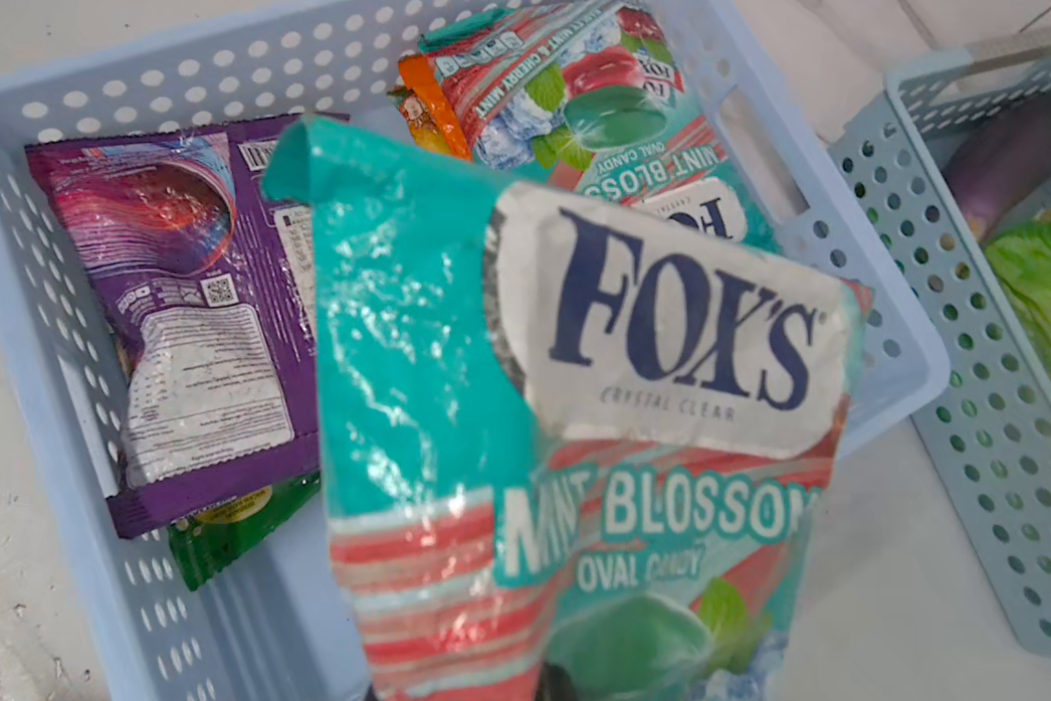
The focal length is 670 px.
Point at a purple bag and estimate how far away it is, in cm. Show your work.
Location: (198, 257)
Opposite edges: (161, 134), (211, 506)
Size in the image = √((211 - 161)² + (506 - 134)²) = 375 px
Physical size ≈ 14.9 cm
Depth = focal length · physical size / size in the image = 670 · 14.9 / 375 = 26.6 cm
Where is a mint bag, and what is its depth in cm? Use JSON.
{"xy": [587, 375], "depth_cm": 7.8}
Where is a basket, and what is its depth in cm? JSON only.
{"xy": [238, 677], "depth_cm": 27.2}
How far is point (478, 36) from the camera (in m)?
0.328
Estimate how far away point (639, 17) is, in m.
0.349
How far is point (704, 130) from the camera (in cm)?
33.5
